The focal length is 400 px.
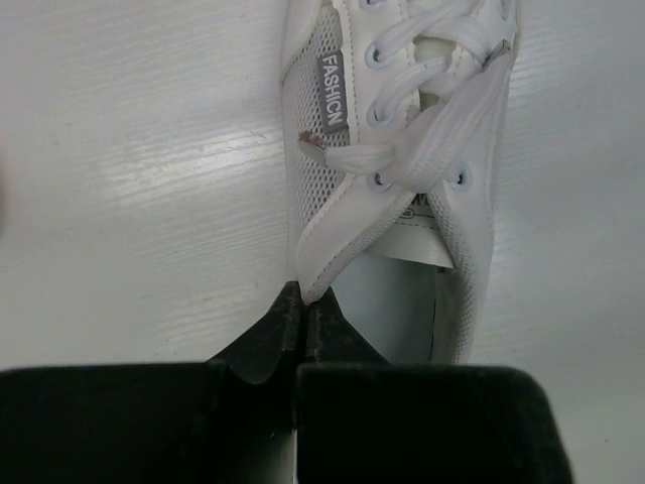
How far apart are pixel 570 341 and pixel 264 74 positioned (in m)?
0.207

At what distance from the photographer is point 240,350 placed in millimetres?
84

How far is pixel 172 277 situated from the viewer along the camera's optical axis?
0.204m

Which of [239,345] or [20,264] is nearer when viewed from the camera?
[239,345]

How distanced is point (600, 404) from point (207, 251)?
0.230 meters

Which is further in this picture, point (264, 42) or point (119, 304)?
point (119, 304)

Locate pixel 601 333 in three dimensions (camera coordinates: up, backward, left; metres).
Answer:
(-0.045, -0.207, -0.146)

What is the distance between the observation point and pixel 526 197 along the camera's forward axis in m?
0.191

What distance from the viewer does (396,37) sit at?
4.83 inches

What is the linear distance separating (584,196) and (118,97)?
8.97 inches

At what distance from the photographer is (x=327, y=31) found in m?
0.145

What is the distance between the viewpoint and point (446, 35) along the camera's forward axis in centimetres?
11.9

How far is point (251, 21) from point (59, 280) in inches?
6.40

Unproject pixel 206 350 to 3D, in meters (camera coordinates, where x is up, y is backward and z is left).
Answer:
(-0.056, -0.214, 0.065)

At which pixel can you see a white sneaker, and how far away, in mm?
[403, 151], 105 mm

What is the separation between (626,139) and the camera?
18.3 centimetres

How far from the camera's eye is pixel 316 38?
0.150 m

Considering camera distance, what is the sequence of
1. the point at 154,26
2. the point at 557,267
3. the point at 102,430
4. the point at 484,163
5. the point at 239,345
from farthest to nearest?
1. the point at 557,267
2. the point at 154,26
3. the point at 484,163
4. the point at 239,345
5. the point at 102,430
